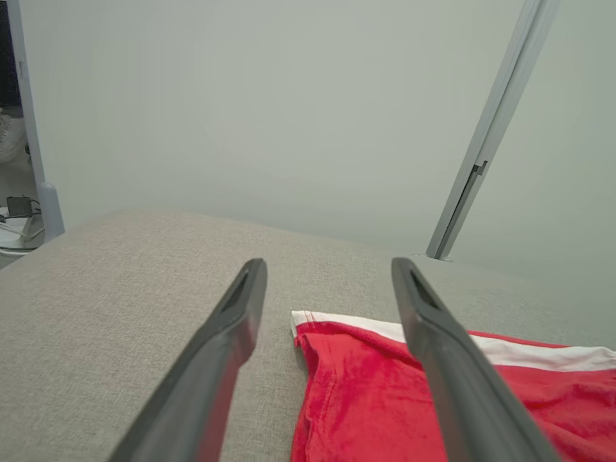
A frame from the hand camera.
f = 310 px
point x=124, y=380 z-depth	0.232 m
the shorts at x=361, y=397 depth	0.223 m
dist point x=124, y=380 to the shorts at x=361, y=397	0.173 m
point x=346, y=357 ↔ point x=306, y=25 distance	0.622 m
